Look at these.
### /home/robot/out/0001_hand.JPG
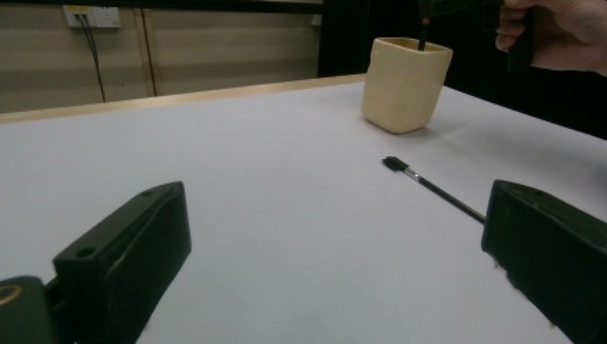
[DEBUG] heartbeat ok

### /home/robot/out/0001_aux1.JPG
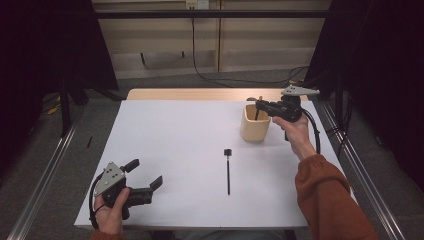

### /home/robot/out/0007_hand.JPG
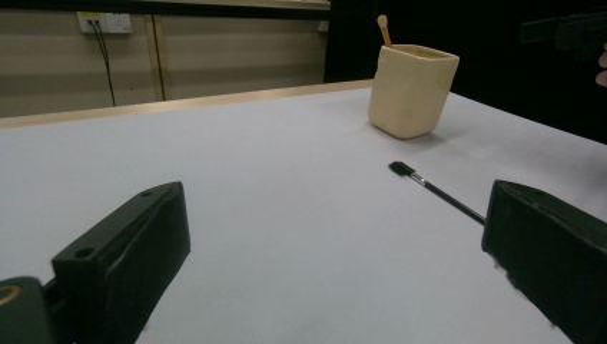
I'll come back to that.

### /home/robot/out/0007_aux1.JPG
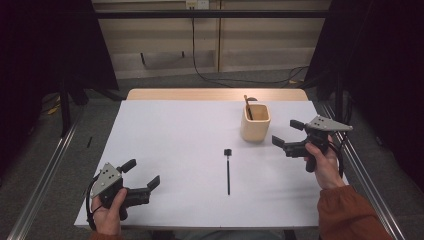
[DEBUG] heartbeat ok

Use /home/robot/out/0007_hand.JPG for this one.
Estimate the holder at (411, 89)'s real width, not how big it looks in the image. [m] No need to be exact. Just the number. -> 0.10
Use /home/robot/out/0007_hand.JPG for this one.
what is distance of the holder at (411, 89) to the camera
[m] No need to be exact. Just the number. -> 0.39
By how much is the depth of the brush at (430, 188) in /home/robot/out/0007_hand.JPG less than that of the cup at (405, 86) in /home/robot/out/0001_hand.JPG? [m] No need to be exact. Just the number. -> 0.06
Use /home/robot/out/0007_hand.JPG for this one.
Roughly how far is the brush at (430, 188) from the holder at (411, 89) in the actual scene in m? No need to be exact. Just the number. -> 0.13
